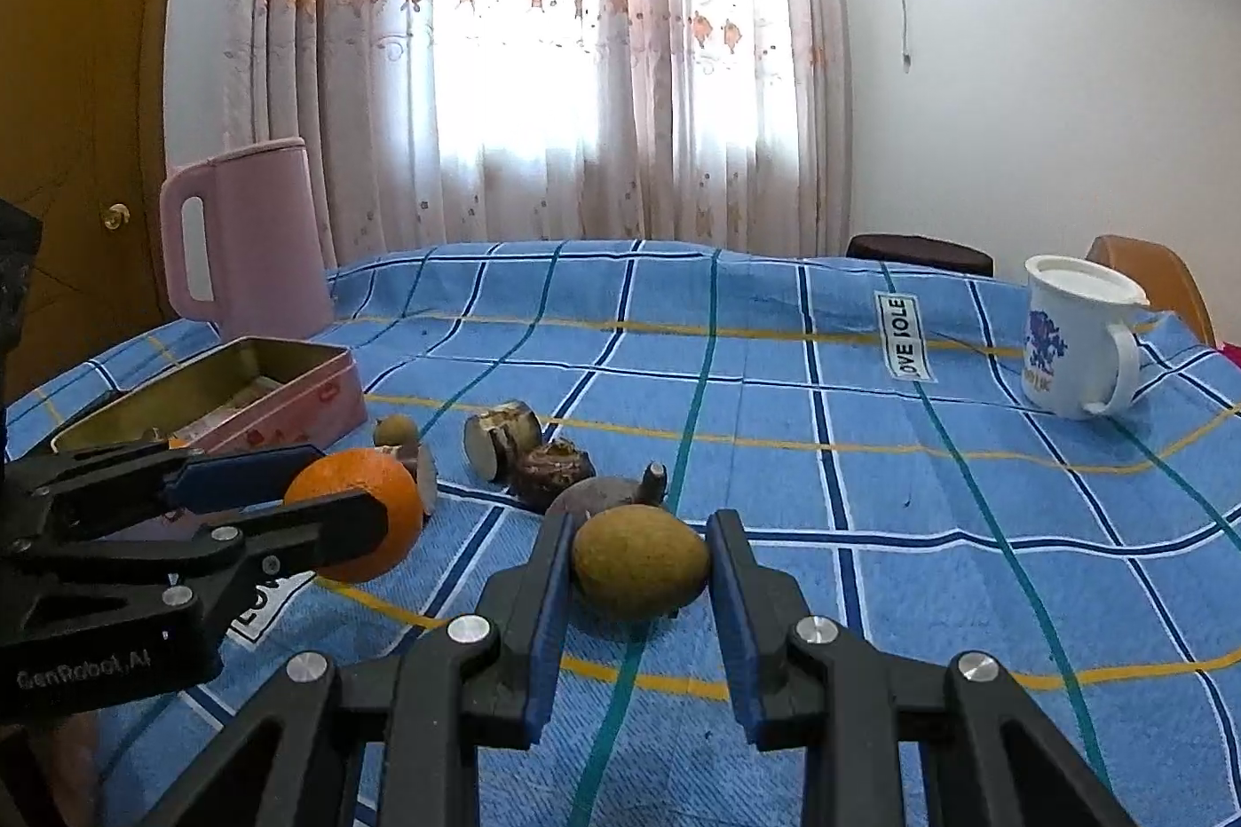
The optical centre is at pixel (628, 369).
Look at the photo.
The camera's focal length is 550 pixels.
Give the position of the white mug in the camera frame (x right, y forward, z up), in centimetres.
(29.8, 27.3, 2.4)
